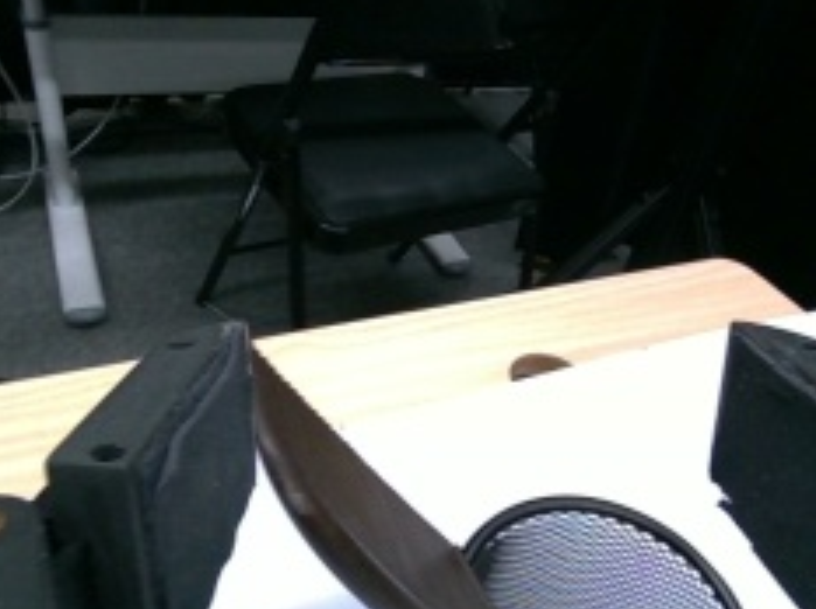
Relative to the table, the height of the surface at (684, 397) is 17 mm.
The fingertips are 217 mm off the table.
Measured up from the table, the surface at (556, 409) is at 16 mm.
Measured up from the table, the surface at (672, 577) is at 101 mm.
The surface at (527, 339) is 0 mm above the table.
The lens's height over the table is 292 mm.
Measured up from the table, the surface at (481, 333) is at 0 mm.
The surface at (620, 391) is 17 mm above the table.
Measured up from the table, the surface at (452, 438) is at 15 mm.
